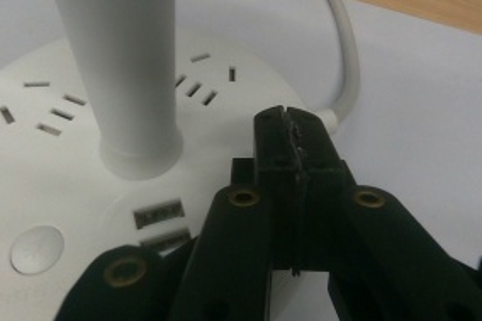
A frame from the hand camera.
Q: I'd like to know the width of the round button.
A: 12 millimetres
Q: depth from camera for the stem
A: 68 millimetres
